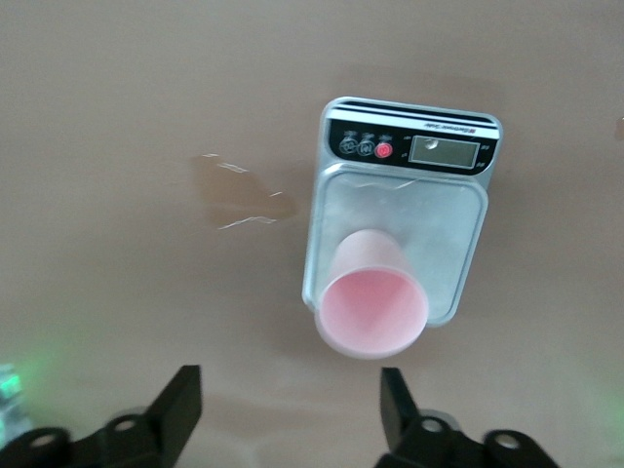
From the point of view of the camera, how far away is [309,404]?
467mm

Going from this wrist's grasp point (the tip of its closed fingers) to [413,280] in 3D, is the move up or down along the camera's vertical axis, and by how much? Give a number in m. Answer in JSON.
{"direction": "up", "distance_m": 0.034}

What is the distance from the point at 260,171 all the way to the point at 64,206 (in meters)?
0.20

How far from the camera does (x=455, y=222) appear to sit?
1.055 ft

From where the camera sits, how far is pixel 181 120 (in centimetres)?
33.0

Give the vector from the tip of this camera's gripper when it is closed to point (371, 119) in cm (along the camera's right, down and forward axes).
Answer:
(5.6, -15.8, 13.9)

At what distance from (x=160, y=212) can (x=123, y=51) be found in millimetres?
142

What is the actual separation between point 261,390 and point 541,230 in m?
0.36

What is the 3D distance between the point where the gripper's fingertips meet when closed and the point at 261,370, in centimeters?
30.5

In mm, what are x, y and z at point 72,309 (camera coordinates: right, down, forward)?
(-274, 80, 423)

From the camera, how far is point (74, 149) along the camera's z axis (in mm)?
345

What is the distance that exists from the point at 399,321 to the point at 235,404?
302 millimetres

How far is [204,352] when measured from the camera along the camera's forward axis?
0.44 metres

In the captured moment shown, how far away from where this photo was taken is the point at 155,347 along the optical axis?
0.44 meters

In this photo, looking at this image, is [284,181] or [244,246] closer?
[284,181]

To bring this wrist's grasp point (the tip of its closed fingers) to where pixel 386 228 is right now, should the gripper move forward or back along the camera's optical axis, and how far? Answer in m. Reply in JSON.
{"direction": "forward", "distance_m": 0.164}

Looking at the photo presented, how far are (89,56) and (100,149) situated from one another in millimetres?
78

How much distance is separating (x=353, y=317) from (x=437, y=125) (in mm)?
167

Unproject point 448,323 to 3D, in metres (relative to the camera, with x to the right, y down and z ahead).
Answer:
(0.144, 0.092, 0.406)

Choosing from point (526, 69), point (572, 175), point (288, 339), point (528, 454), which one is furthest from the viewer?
point (288, 339)

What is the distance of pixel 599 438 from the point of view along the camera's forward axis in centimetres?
47.0

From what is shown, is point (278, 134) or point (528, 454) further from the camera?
point (278, 134)

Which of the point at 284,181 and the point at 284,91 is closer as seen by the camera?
the point at 284,91

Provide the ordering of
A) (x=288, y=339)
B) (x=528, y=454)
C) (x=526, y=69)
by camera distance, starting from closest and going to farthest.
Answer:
(x=528, y=454), (x=526, y=69), (x=288, y=339)

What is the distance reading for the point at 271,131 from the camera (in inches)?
13.02

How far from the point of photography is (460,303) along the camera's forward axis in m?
0.40

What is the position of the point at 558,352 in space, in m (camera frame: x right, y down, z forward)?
(0.271, 0.127, 0.417)
